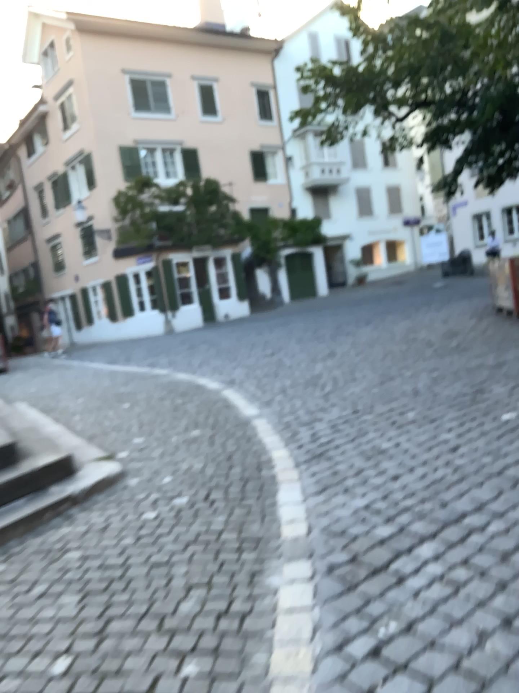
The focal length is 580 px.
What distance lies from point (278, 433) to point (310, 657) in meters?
2.93

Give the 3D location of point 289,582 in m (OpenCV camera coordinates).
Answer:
(0.13, 1.03, 2.48)

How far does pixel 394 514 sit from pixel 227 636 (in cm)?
118

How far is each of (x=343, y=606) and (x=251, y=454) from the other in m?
2.16

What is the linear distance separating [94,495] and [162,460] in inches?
27.8

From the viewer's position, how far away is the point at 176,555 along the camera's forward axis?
2.85m

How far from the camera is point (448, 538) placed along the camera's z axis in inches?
104

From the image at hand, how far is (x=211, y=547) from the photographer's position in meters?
2.90

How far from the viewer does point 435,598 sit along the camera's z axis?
221 cm

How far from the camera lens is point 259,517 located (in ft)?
10.5

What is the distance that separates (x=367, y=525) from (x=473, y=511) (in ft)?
1.70

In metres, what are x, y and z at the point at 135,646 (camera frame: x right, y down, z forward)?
(-0.45, 1.13, 2.15)

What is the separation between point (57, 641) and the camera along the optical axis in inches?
88.0

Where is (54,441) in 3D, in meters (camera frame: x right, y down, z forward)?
(-1.57, 0.78, 4.47)

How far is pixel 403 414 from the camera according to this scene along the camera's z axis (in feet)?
15.9

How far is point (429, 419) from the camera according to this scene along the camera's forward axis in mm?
4586

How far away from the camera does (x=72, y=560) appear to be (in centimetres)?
290
